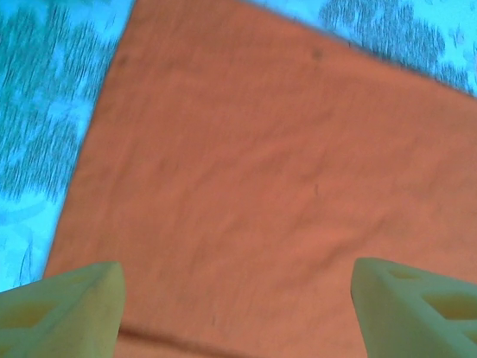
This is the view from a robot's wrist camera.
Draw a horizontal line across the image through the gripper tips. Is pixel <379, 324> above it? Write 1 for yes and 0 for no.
0
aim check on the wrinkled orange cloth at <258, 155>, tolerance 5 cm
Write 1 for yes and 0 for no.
1
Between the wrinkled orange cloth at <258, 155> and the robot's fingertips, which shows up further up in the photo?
the wrinkled orange cloth at <258, 155>
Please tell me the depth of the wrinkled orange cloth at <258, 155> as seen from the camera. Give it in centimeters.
about 21.1 cm
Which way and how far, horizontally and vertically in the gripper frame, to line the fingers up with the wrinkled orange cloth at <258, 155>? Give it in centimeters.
1.4 cm right, then 2.3 cm down
